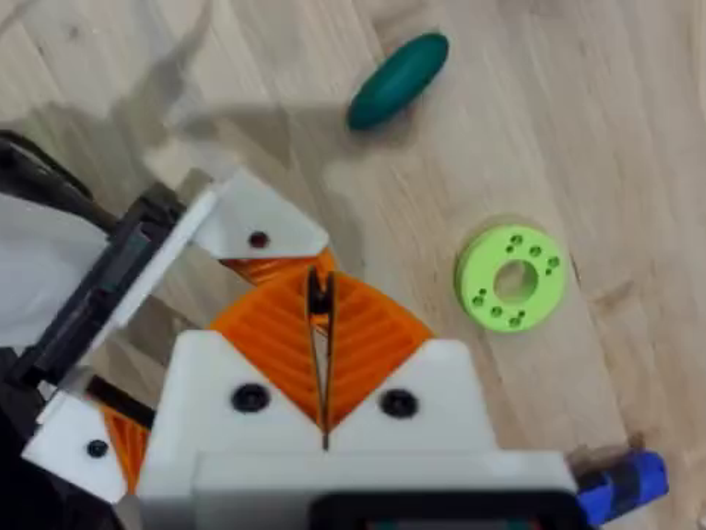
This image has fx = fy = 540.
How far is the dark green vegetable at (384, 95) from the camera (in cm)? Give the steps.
Physical size: about 9.2 cm
Edges: (350, 129), (444, 36)
Apparent size = sqrt((444 - 350)^2 + (129 - 36)^2) = 132 px
Depth = focal length * physical size / apparent size = 540 * 9.2 / 132 = 37.6 cm
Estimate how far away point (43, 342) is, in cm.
22.4
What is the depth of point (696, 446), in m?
0.514
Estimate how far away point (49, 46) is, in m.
0.379
